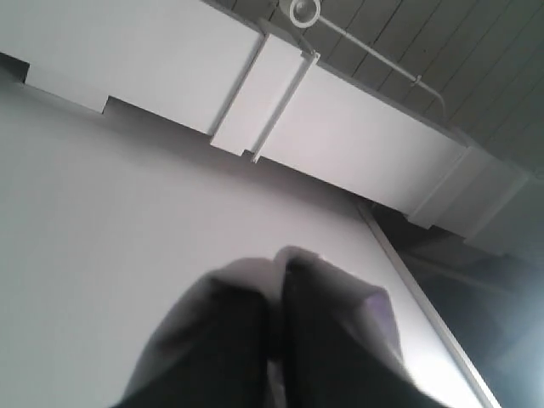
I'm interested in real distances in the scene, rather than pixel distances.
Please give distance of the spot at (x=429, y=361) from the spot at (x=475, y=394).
20.2 cm

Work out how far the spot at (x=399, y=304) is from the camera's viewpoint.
165.3 cm

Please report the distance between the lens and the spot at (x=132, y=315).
87.7 cm

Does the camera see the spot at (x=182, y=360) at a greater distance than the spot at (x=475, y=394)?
Nope

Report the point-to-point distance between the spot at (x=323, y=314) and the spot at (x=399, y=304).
170.1 cm

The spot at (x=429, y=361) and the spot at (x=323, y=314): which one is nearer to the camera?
The spot at (x=323, y=314)

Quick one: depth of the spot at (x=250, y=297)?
9.6 cm

